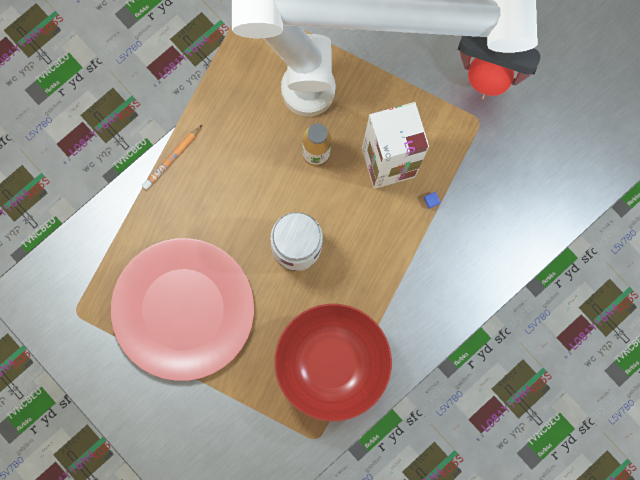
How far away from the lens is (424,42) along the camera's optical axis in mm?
2191

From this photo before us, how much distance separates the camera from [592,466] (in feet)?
8.976

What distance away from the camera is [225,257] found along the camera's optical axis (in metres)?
2.113

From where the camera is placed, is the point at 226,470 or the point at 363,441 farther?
the point at 363,441

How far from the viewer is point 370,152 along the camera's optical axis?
6.743 ft

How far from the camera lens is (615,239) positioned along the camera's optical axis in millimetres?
2813

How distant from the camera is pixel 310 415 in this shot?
2.028 m

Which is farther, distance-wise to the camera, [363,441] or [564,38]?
[363,441]

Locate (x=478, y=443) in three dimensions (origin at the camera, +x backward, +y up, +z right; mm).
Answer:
(-2739, -423, 329)

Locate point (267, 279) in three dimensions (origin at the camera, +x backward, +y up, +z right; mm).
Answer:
(-2122, -64, -85)

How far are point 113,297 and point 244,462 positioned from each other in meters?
0.334

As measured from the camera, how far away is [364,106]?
2171 millimetres

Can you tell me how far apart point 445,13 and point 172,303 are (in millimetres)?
673

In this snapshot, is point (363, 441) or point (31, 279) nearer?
point (31, 279)

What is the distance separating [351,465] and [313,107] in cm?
90.6

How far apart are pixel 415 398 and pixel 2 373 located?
2.825 ft

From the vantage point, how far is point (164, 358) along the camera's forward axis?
2.089 m
